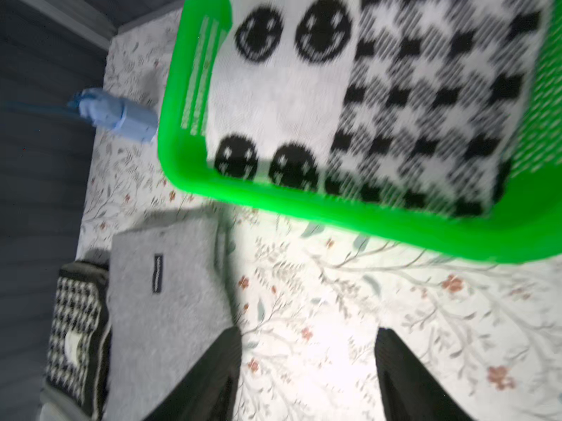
Operator: where's the white knit cloth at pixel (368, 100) from the tool tip, lateral vertical and depth
Robot: Right: 5.3 centimeters, up: 7.2 centimeters, forward: 18.4 centimeters.
Operator: How much do the fingers need to go left or right to get in line with the black label?
Robot: Left: 22.8 centimeters.
Operator: How far ahead of the fingertips is the black label, measured along the gripper's pointing direction?
Robot: Approximately 21.6 centimeters.
